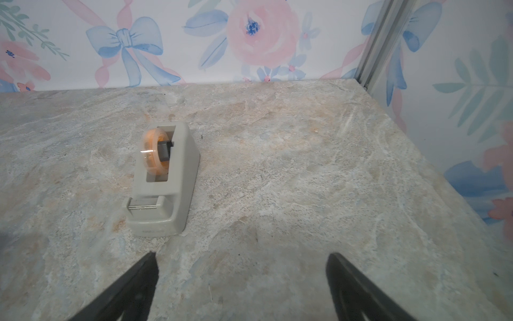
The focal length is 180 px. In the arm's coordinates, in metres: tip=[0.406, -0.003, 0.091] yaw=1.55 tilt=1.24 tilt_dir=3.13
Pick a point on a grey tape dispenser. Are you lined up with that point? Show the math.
Grey tape dispenser: pixel (163, 183)
Where the gripper would land if it went straight down: (247, 298)
Gap right in the image ≈ -0.088 m
Gap up in the image ≈ 0.084 m
Image right, in the arm's axes = (cos(yaw), sin(yaw)) = (cos(1.55), sin(1.55)) = (0.021, 1.000)
Image up, in the arm's axes = (-sin(yaw), cos(yaw)) = (-1.000, 0.021)
Move = gap right × image right + gap up × image up = -0.088 × (0.021, 1.000) + 0.084 × (-1.000, 0.021) = (-0.086, -0.086) m
Target = tip + move = (0.406, -0.003) + (-0.086, -0.086) = (0.320, -0.089) m
Distance to move = √((-0.086)² + (-0.086)²) = 0.122 m
Lined up (within 0.02 m)? 0.122 ≥ 0.02, so no
